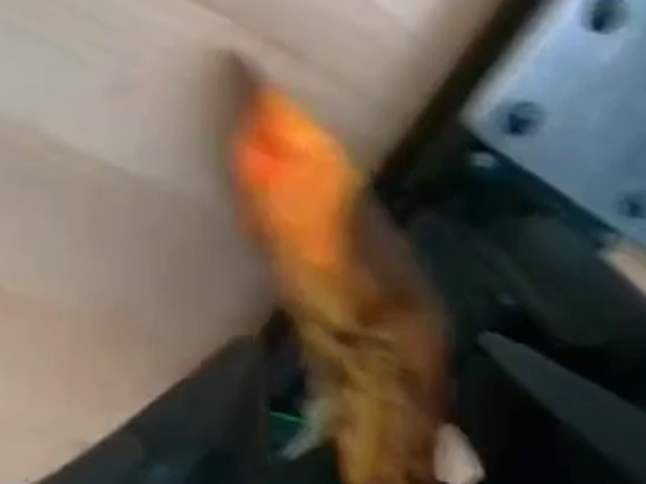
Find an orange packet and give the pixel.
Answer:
(348, 346)

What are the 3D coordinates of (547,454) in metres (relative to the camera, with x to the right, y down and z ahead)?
(0.027, 0.025, 0.084)

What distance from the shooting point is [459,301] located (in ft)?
0.534

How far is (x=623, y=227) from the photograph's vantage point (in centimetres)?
17.3

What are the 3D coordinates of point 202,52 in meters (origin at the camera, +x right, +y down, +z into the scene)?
(-0.029, -0.046, 0.169)

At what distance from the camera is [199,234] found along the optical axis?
7.74 inches

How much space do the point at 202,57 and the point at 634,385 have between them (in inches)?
4.73

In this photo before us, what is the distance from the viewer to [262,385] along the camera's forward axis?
0.095 metres

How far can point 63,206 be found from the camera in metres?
0.180

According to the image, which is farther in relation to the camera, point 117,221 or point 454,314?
point 117,221

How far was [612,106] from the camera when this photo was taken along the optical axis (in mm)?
188

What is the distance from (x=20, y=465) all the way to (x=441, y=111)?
0.173 metres

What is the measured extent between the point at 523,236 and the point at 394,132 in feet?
0.175

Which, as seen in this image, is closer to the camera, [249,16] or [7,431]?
[249,16]

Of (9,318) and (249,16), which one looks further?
(9,318)

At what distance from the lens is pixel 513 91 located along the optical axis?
17.5 centimetres

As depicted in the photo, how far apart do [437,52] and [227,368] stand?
127mm

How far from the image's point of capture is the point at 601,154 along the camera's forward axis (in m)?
0.194
